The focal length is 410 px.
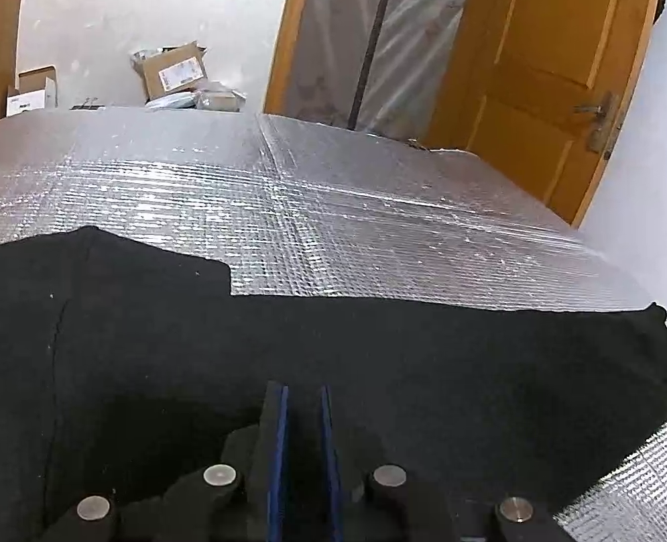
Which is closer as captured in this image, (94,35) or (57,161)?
(57,161)

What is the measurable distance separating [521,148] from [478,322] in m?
1.247

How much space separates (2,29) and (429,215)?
140.6cm

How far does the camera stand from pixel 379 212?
0.411 meters

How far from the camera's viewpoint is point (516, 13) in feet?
4.080

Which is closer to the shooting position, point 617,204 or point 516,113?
point 617,204

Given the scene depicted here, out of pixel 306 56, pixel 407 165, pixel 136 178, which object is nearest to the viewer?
pixel 136 178

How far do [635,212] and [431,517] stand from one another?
118.1 centimetres

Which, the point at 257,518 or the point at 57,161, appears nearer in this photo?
the point at 257,518

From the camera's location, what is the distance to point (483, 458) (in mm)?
170

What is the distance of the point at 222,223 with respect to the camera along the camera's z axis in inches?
12.52

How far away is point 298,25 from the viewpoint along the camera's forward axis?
4.164 feet

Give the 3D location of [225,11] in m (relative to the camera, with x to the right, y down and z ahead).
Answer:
(-0.352, -0.894, 1.171)

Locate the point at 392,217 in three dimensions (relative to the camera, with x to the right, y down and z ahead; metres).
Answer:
(0.059, -0.053, 0.409)

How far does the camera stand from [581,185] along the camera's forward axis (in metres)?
1.014

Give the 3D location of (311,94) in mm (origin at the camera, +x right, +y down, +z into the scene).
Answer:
(-88, -773, 1692)

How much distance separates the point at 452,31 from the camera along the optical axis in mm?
1663

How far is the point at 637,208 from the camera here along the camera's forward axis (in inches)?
35.02

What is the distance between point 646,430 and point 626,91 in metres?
1.034

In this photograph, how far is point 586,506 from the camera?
165 mm

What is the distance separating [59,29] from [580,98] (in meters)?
1.701

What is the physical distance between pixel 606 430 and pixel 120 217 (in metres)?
0.378

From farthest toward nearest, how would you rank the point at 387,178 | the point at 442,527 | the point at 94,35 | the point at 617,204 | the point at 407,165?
the point at 94,35 → the point at 617,204 → the point at 407,165 → the point at 387,178 → the point at 442,527
